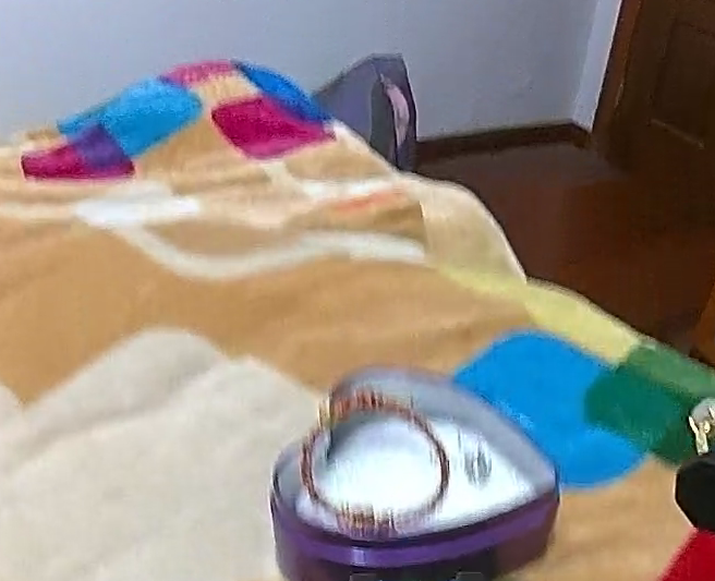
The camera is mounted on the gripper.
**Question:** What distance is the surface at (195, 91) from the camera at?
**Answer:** Depth: 73.8 centimeters.

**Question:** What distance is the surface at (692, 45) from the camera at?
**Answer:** Depth: 172.6 centimeters.

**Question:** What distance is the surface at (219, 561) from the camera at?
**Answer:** Depth: 22.7 centimeters.

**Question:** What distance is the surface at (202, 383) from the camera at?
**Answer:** Depth: 31.2 centimeters.

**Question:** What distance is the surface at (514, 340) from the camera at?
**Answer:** Depth: 34.8 centimeters.

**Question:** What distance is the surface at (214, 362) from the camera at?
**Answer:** Depth: 32.5 centimeters.

